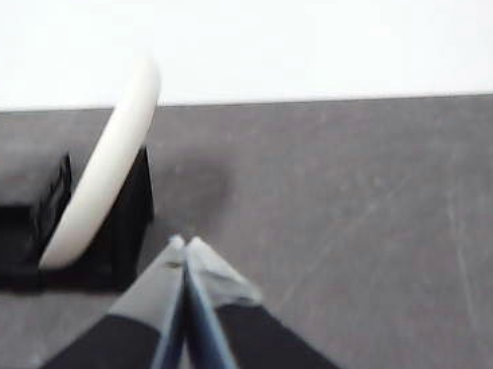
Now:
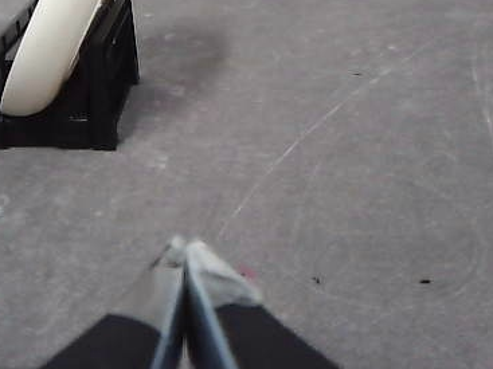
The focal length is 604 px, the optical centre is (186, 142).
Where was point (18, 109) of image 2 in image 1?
[54, 265]
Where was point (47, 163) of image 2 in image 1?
[77, 308]
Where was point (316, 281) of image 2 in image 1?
out of view
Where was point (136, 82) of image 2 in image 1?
[151, 220]
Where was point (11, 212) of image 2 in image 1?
hidden
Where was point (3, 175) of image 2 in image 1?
[40, 322]
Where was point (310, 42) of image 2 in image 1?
[305, 175]
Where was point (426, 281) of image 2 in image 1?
out of view
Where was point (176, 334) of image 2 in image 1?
on the gripper
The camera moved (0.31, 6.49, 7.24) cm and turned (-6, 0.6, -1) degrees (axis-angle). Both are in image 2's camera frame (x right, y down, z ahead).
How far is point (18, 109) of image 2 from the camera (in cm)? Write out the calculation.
Same point in image 1: (54, 265)
Lens distortion: small
Corrected for the turn = (54, 265) rotated by (6, -0.6, 1) degrees = (48, 198)
Parallax in y = 198 - 109 = 89 px
Pixels from centre = 198 - 142 = 56 px
Depth = (focal length · move down - pixels from centre · move ahead) / parallax = (604 · 6.49 - 56 · 7.24) / 89 = (3919.96 - 405.44) / 89 = 3514.52 / 89 = 39.5 cm
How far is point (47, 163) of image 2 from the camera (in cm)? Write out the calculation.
Same point in image 1: (77, 308)
Lens distortion: small
Corrected for the turn = (77, 308) rotated by (6, -0.6, 1) degrees = (71, 240)
Parallax in y = 240 - 163 = 77 px
Pixels from centre = 240 - 142 = 98 px
Depth = (focal length · move down - pixels from centre · move ahead) / parallax = (604 · 6.49 - 98 · 7.24) / 77 = (3919.96 - 709.52) / 77 = 3210.44 / 77 = 41.7 cm
